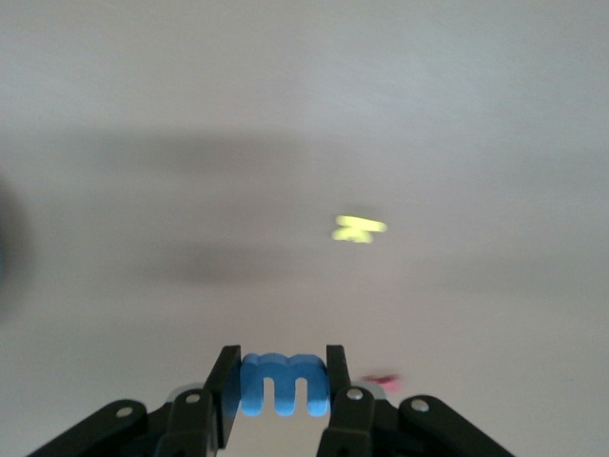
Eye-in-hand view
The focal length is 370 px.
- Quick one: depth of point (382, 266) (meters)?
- Approximately 0.326 meters
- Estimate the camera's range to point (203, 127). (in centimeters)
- Approximately 29.2 centimeters
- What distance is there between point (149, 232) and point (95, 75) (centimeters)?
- Approximately 12.9 centimeters
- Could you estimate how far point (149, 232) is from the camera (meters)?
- Approximately 0.317 meters
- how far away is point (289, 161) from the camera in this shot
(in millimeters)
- Approximately 299 millimeters
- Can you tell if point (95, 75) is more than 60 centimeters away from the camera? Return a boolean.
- False
